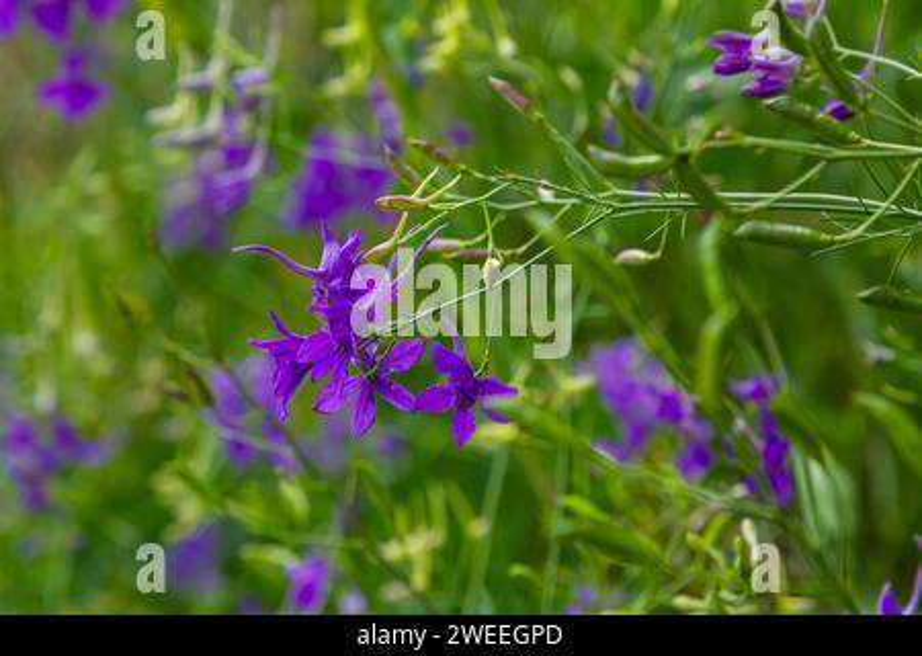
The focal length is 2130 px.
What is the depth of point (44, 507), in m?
0.57
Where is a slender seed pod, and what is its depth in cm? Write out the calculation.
Location: (814, 119)
Edge pixels: (769, 99), (861, 142)
Apparent size = √((861 − 769)² + (142 − 99)²) = 102 px
True size ≈ 1.4 cm
Distance from the camera = focal length × true size ÷ apparent size = 2130 × 1.4 ÷ 102 = 29.2 cm
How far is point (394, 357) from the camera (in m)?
0.32
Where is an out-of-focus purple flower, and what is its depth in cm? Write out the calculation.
Location: (648, 406)
Edge pixels: (597, 349), (705, 470)
Apparent size = √((705 − 597)² + (470 − 349)²) = 162 px
True size ≈ 3.5 cm
Distance from the camera = focal length × true size ÷ apparent size = 2130 × 3.5 ÷ 162 = 46.0 cm
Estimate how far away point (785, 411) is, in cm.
35.5
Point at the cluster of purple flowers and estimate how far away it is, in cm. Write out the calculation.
Location: (365, 355)
Edge pixels: (240, 249), (505, 419)
Apparent size = √((505 − 240)² + (419 − 249)²) = 315 px
True size ≈ 4.6 cm
Distance from the camera = focal length × true size ÷ apparent size = 2130 × 4.6 ÷ 315 = 31.1 cm
